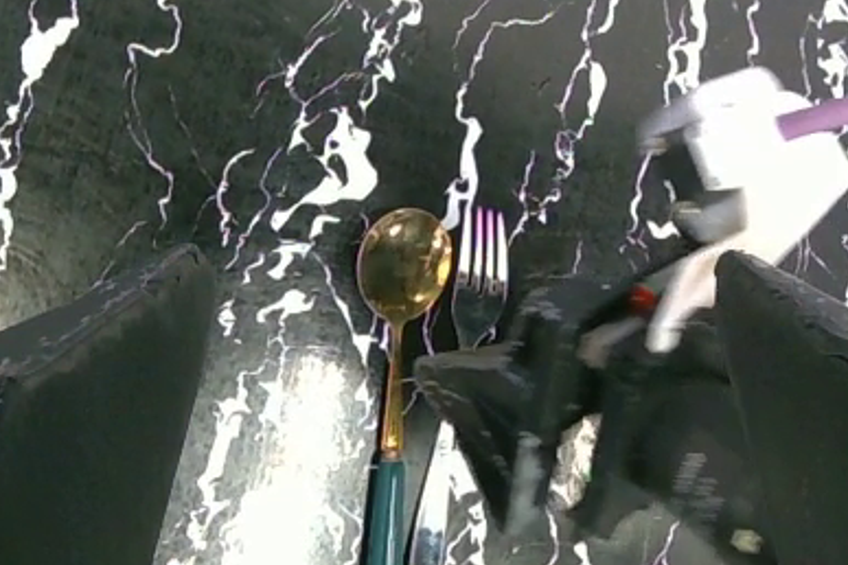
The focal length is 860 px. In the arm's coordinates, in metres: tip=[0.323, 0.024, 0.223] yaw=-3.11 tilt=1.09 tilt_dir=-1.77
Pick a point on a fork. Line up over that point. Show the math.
Fork: at (480, 283)
Spot straight below the gripper: (262, 290)
Offset right in the image ≈ 0.094 m
Offset up in the image ≈ 0.005 m
Image right, in the arm's axes = (cos(yaw), sin(yaw)) = (cos(-3.11), sin(-3.11)) = (-1.000, -0.032)
Image up, in the arm's axes = (-sin(yaw), cos(yaw)) = (0.032, -1.000)
Move = offset right * image right + offset up * image up = 0.094 * (-1.000, -0.032) + 0.005 * (0.032, -1.000) = (-0.094, -0.008) m
Target = tip + move = (0.323, 0.024) + (-0.094, -0.008) = (0.229, 0.016) m
Distance to move = sqrt((-0.094)^2 + (-0.008)^2) = 0.094 m
Lined up already (within 0.02 m)? 0.094 >= 0.02, so no
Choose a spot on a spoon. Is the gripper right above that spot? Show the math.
Spoon: at (406, 248)
Spot straight below the gripper: (262, 290)
Offset right in the image ≈ 0.054 m
Offset up in the image ≈ 0.018 m
Image right, in the arm's axes = (cos(yaw), sin(yaw)) = (cos(-3.11), sin(-3.11)) = (-1.000, -0.032)
Image up, in the arm's axes = (-sin(yaw), cos(yaw)) = (0.032, -1.000)
Move = offset right * image right + offset up * image up = 0.054 * (-1.000, -0.032) + 0.018 * (0.032, -1.000) = (-0.053, -0.020) m
Target = tip + move = (0.323, 0.024) + (-0.053, -0.020) = (0.270, 0.004) m
Distance to move = sqrt((-0.053)^2 + (-0.020)^2) = 0.057 m
Lined up (within 0.02 m)? 0.057 >= 0.02, so no
